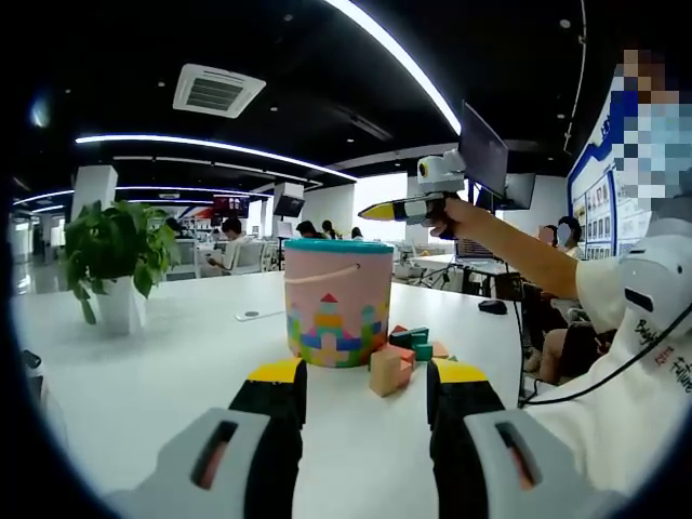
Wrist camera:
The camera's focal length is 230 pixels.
**Question:** Which is closer: the spot at pixel <183, 146>, the spot at pixel <309, 266>?
**Answer:** the spot at pixel <309, 266>

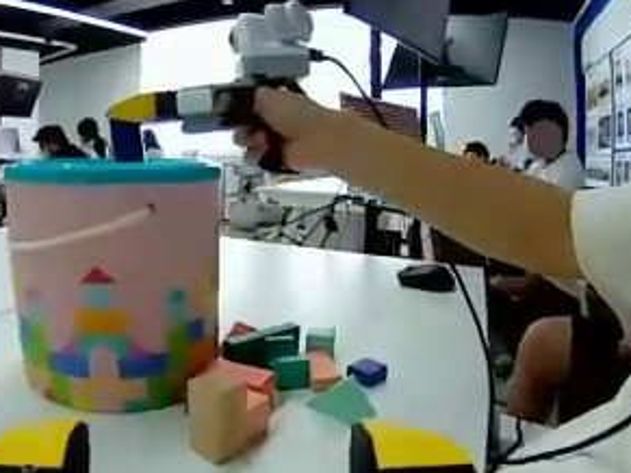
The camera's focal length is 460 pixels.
**Question:** Which is closer: the spot at pixel <100, 3>, the spot at pixel <311, 450>?
**Answer:** the spot at pixel <311, 450>

